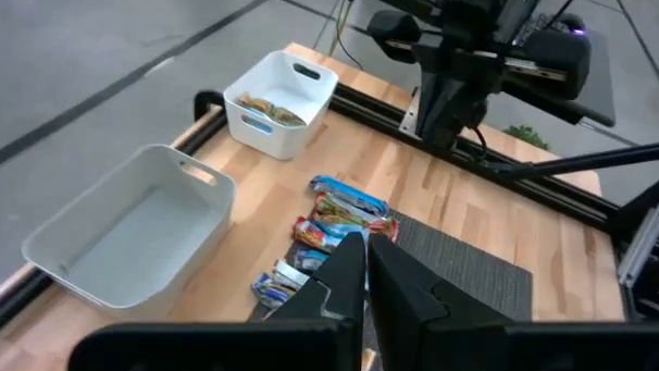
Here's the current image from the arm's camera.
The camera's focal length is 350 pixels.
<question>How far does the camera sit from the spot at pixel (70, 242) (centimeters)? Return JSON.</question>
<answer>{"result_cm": 40}</answer>
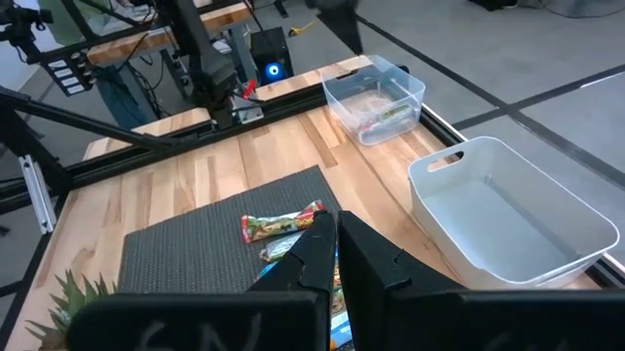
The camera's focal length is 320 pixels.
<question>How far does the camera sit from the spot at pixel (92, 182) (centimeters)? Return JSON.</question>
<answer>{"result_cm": 68}</answer>
